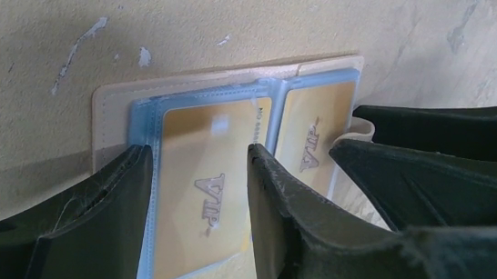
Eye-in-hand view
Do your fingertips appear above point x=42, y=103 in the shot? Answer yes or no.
No
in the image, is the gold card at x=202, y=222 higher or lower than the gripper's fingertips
Lower
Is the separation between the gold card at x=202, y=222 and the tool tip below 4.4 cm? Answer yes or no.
No
